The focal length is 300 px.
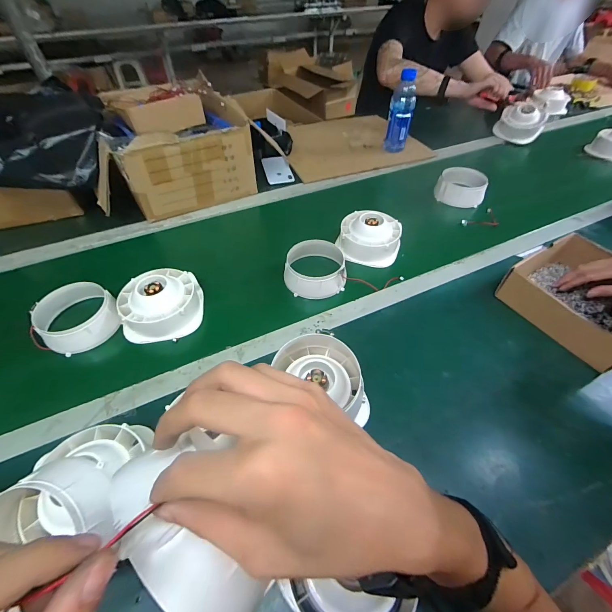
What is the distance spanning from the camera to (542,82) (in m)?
1.242

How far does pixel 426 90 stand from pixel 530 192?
481 millimetres

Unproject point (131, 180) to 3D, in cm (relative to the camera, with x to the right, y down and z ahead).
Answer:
(-37.7, -27.0, 65.5)

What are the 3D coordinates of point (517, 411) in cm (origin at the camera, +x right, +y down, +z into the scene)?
(31.0, 15.4, 44.5)

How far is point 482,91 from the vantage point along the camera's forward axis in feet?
3.117

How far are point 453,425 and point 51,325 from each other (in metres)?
0.684

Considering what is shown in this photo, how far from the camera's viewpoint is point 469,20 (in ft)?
3.732

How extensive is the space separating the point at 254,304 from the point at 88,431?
1.488 ft

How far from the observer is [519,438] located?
42.0 cm

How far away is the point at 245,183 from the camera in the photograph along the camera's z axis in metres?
0.788

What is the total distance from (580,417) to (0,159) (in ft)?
3.458

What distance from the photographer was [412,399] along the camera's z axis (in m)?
0.456

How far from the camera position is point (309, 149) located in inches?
38.25

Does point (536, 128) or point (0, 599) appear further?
point (536, 128)

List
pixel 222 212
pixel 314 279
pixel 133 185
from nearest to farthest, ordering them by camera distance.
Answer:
pixel 314 279
pixel 133 185
pixel 222 212

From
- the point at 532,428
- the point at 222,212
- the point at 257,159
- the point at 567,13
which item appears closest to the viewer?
the point at 532,428

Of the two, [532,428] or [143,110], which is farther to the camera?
[143,110]

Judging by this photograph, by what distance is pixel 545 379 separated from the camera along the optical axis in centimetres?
47.8

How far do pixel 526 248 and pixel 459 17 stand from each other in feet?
3.508

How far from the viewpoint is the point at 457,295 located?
0.570 metres

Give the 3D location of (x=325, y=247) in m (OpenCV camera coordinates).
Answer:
(0.038, -0.114, 0.594)

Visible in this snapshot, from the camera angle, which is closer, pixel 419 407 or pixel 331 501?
pixel 331 501

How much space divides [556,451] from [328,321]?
36.6 cm
